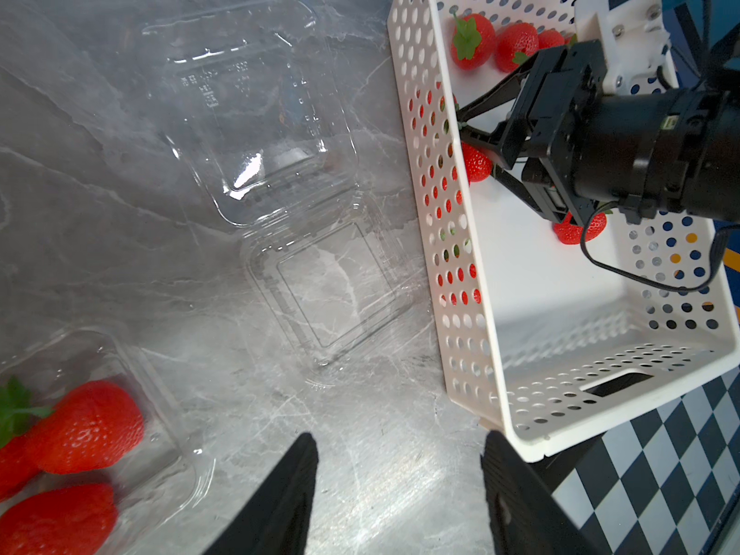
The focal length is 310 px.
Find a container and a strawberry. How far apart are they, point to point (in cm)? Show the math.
Container: at (160, 478), depth ≈ 17.8 cm
Strawberry: at (472, 49), depth ≈ 27.8 cm
Gap in the image plane ≈ 36.0 cm
Depth gap = 27.8 - 17.8 = 10.0 cm
Straight-line distance = sqrt(gap in the image plane^2 + depth gap^2) = sqrt(36.0^2 + 10.0^2) = 37.4 cm
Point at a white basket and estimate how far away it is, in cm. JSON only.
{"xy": [546, 326], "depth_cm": 29.3}
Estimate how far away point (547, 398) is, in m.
0.225
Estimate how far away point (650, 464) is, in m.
0.269
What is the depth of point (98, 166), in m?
0.186
